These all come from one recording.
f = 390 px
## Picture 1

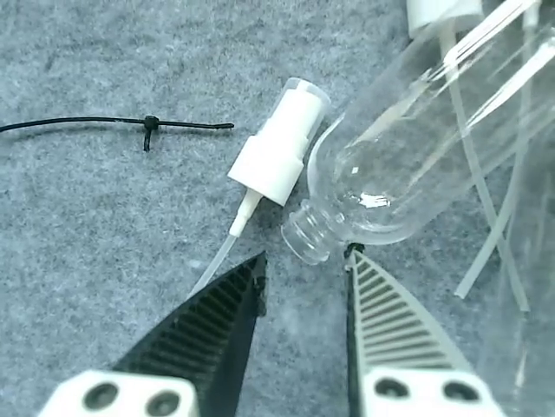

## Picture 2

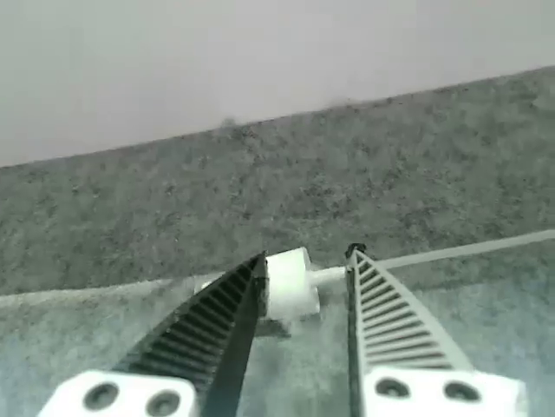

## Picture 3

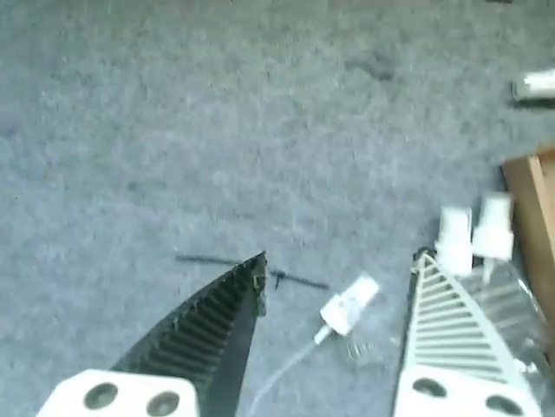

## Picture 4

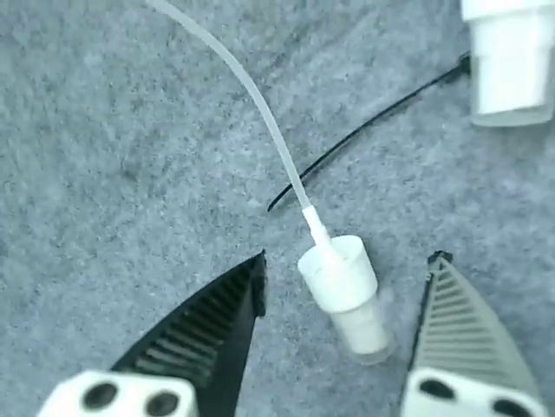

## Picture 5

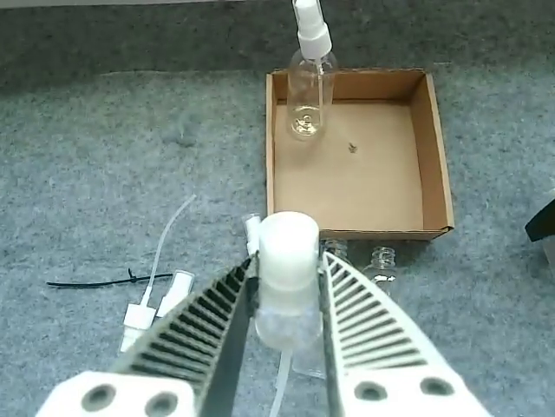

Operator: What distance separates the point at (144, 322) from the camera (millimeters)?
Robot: ~323 mm
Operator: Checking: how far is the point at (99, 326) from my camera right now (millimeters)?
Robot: ~339 mm
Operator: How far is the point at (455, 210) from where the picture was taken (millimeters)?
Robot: ~370 mm
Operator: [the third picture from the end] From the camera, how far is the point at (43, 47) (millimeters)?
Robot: ~299 mm
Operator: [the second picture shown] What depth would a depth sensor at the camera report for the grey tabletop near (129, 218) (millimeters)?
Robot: ~191 mm
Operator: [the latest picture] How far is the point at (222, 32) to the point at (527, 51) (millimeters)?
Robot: ~333 mm
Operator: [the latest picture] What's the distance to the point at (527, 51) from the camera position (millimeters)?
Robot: ~425 mm
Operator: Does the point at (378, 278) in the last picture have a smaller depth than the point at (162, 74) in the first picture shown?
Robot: No
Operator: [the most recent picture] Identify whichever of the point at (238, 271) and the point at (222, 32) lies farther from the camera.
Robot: The point at (222, 32)
